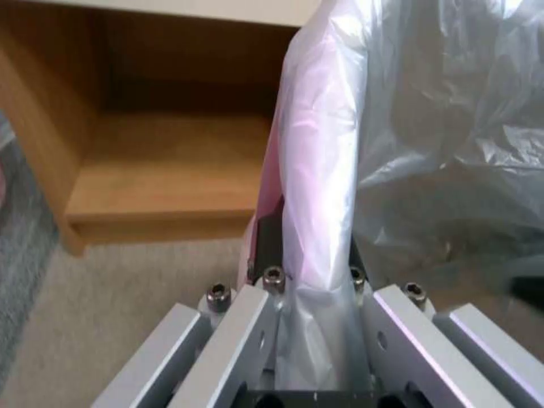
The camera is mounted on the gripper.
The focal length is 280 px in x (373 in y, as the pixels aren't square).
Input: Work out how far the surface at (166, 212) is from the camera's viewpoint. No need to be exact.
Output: around 41 centimeters
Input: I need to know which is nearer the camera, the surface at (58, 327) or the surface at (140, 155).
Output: the surface at (58, 327)
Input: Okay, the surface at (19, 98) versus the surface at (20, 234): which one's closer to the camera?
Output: the surface at (19, 98)
